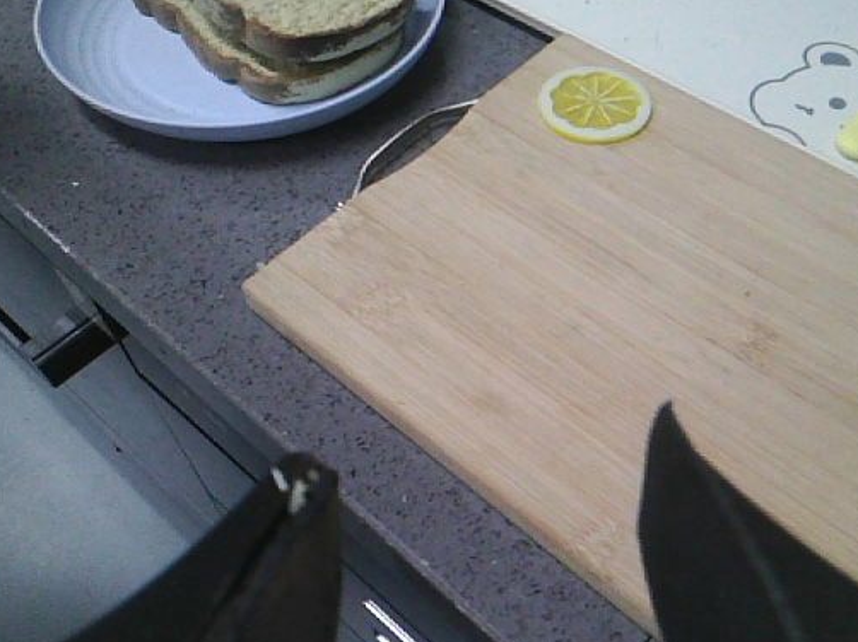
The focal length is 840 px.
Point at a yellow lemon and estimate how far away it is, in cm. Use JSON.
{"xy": [593, 105], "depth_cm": 43.6}
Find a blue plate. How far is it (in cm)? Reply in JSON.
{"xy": [110, 53], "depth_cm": 47.9}
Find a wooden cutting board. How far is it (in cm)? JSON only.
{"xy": [532, 287], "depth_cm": 36.8}
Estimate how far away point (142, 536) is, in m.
1.151
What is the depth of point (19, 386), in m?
1.290
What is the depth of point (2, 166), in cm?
43.4
